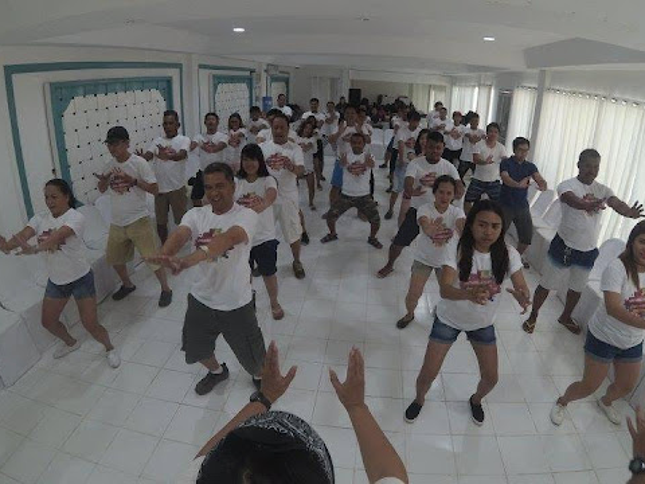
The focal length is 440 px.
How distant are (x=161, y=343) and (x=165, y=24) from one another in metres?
4.08

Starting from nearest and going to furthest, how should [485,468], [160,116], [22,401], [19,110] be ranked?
[485,468], [22,401], [19,110], [160,116]

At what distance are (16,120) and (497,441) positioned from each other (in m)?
4.90

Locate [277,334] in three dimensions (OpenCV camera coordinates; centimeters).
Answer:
(-42, 87, 423)

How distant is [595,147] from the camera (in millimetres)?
5403

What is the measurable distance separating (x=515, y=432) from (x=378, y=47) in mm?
5998

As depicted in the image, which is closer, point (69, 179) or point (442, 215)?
point (442, 215)

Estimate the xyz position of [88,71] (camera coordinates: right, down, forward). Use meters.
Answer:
(-2.74, -1.99, 5.31)

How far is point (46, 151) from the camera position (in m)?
4.65

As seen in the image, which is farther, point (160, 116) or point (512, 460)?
point (160, 116)

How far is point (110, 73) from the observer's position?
5.77m

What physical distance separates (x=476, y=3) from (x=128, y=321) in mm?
3997

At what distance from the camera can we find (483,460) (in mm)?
2879

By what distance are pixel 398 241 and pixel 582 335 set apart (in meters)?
2.08

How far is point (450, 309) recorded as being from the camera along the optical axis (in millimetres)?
2795

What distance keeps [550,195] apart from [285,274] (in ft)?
13.0

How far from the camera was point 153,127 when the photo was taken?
22.8ft

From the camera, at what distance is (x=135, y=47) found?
5.71 meters

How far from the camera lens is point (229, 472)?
0.89 m

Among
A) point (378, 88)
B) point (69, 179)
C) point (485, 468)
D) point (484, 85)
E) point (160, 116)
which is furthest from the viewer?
point (378, 88)

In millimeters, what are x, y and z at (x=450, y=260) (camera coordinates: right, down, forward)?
(810, 114, 2761)

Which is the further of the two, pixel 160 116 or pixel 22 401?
pixel 160 116

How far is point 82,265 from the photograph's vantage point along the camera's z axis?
349 cm
